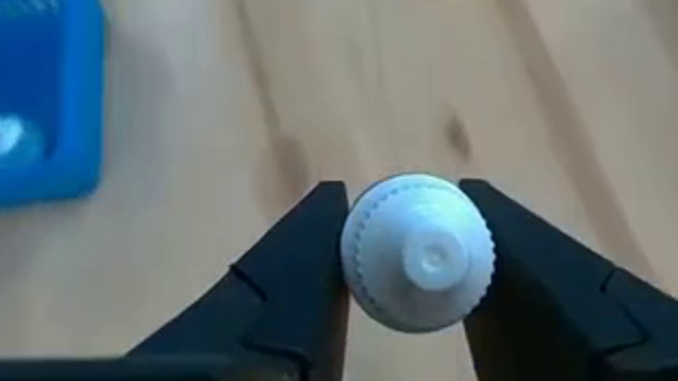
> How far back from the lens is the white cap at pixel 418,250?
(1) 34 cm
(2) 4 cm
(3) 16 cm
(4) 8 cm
4
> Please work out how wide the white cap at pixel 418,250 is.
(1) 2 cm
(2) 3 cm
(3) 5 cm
1
